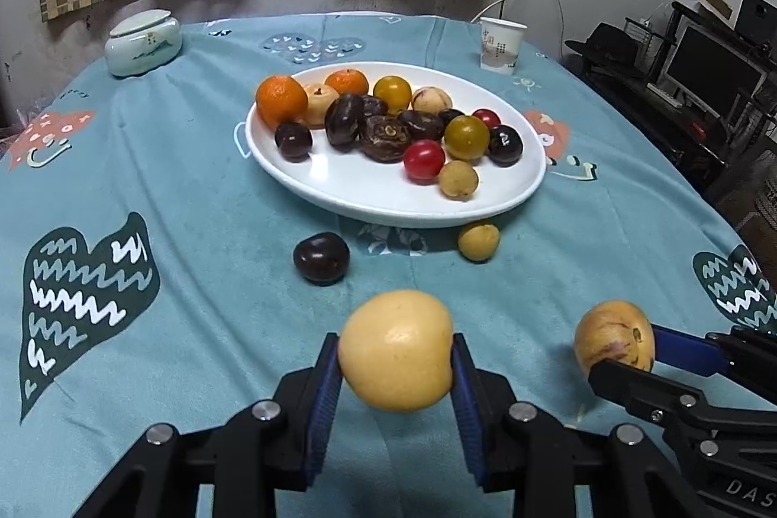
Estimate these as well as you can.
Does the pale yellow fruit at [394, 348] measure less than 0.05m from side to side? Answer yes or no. yes
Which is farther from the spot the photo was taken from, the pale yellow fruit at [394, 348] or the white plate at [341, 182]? white plate
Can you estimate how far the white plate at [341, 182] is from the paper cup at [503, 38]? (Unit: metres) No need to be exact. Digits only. 0.37
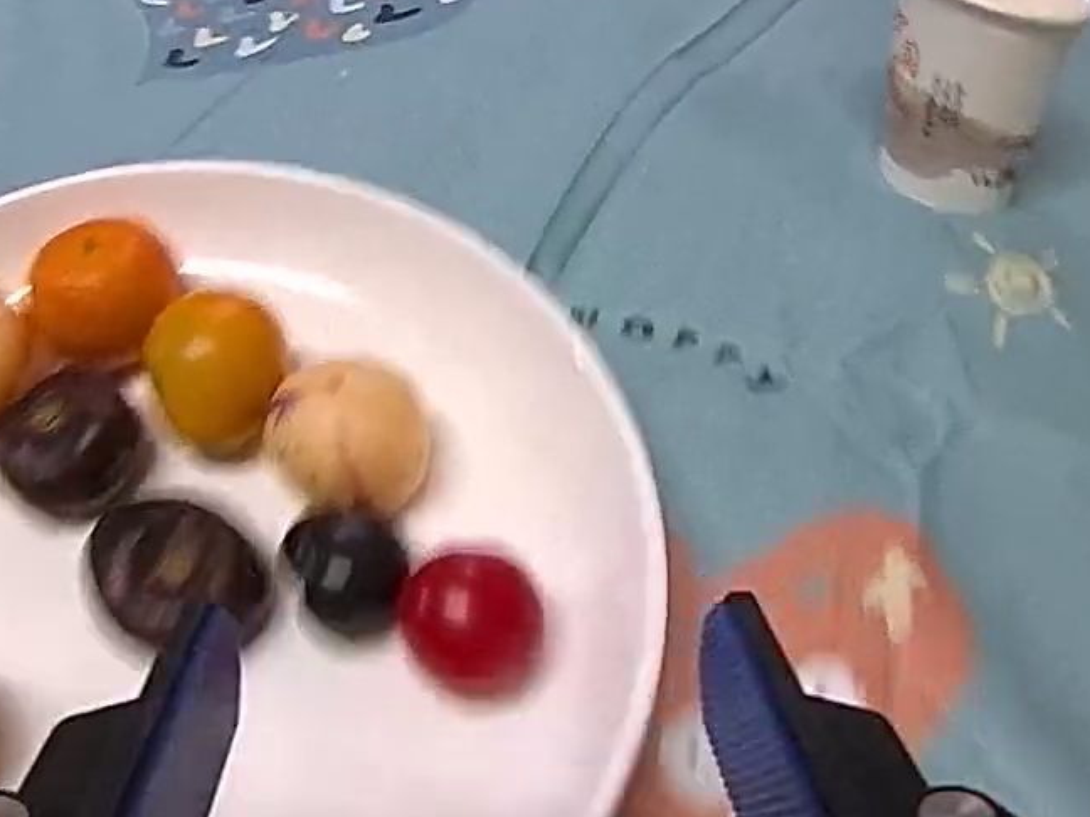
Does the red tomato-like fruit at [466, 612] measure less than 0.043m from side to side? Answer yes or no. yes
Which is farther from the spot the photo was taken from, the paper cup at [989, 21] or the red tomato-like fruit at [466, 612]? paper cup
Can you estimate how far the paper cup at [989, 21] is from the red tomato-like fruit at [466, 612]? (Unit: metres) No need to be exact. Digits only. 0.24
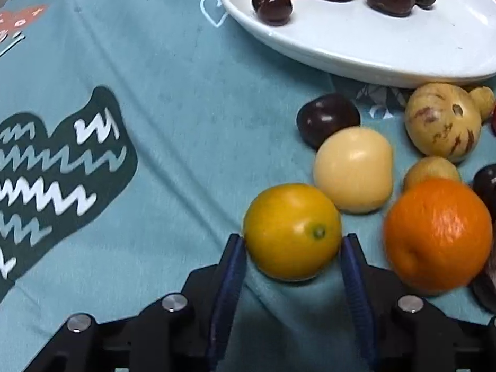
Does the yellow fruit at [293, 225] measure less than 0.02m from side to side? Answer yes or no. no
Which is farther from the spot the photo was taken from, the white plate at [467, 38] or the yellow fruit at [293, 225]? white plate
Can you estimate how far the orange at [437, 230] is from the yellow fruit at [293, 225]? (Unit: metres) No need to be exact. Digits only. 0.05
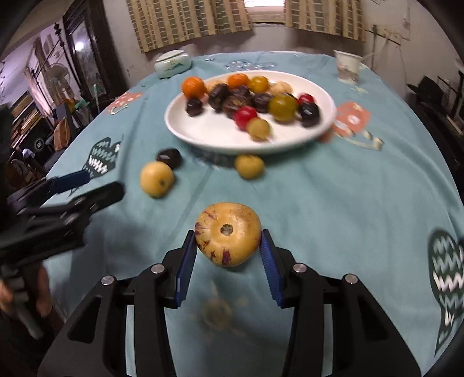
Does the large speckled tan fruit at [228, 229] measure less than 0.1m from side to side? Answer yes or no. yes
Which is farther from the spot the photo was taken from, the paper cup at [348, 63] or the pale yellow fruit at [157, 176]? paper cup
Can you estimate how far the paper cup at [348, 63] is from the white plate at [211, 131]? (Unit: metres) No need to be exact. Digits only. 0.37
